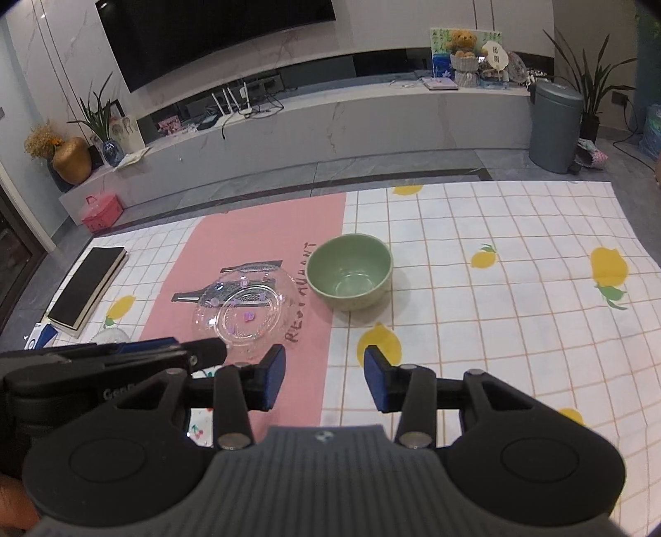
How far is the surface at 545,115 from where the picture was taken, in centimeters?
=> The depth is 95.5 centimeters.
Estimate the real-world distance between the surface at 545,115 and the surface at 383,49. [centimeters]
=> 83.9 centimeters
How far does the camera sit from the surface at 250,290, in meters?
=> 0.419 meters.
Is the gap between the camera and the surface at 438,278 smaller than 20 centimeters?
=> No
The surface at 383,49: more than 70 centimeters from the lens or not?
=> Yes
